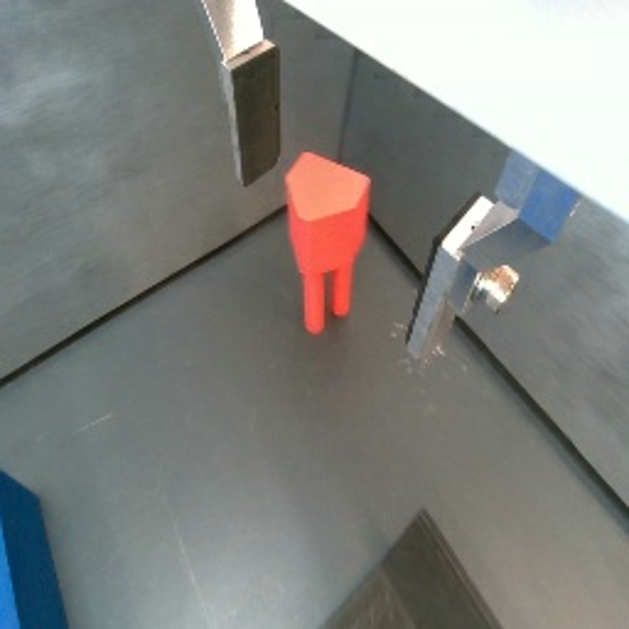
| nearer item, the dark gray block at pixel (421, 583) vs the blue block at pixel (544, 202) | blue block |
